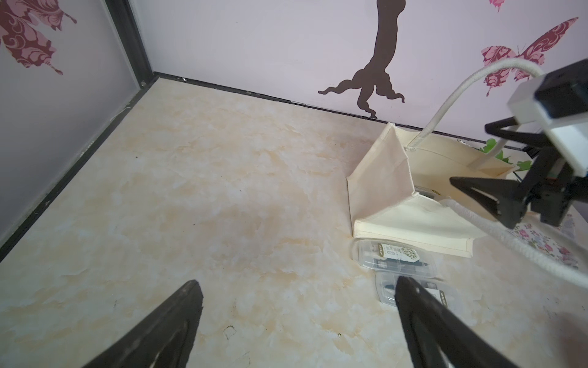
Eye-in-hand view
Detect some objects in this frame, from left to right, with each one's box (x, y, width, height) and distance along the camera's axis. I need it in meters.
white tote bag: [347, 59, 195, 198], 0.284 m
clear plastic case: [356, 239, 81, 39], 0.332 m
clear plastic case: [375, 272, 88, 44], 0.315 m

